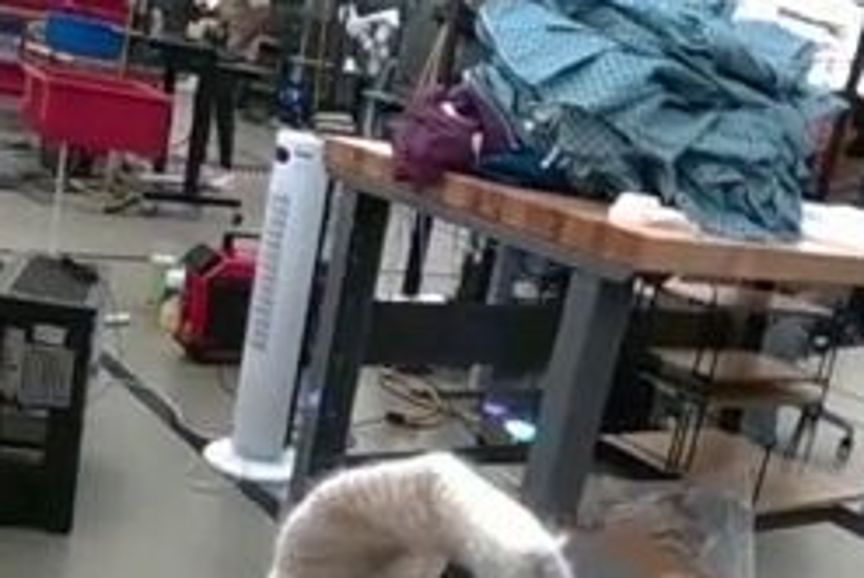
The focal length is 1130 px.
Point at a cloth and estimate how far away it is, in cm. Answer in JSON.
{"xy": [655, 89], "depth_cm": 165.9}
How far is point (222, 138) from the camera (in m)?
5.571
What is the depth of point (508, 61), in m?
1.729
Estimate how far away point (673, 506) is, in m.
2.189
